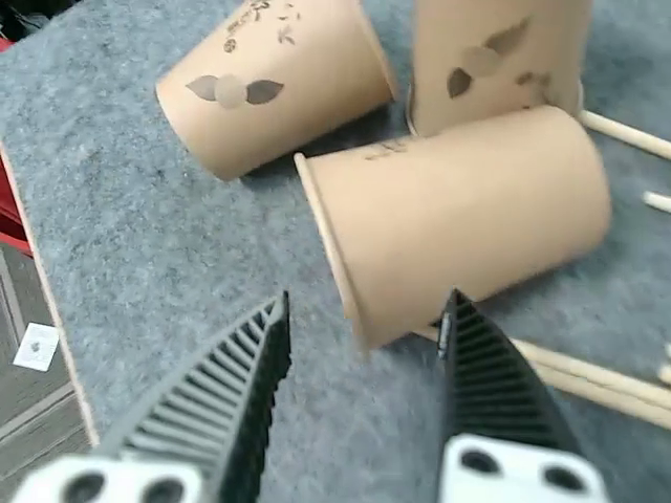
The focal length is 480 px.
What distance is the spot at pixel (267, 232) from the camera at? Use a full sentence. The distance from the camera to the spot at pixel (267, 232) is 204 mm.
What's farther from the viewpoint: the spot at pixel (653, 455) or the spot at pixel (261, 202)? Use a full sentence. As for the spot at pixel (653, 455) and the spot at pixel (261, 202), the farther away is the spot at pixel (261, 202).
Need to know if the spot at pixel (523, 283) is further from the camera than the paper cup seen at (472, 210). yes
Of the spot at pixel (493, 245) and the spot at pixel (202, 175), which is a longer way from the camera? Use a full sentence. Of the spot at pixel (493, 245) and the spot at pixel (202, 175), the one with the larger depth is the spot at pixel (202, 175).
Distance of the spot at pixel (543, 439) from the lens? Use a full sentence. From where the picture was taken, the spot at pixel (543, 439) is about 82 mm away.
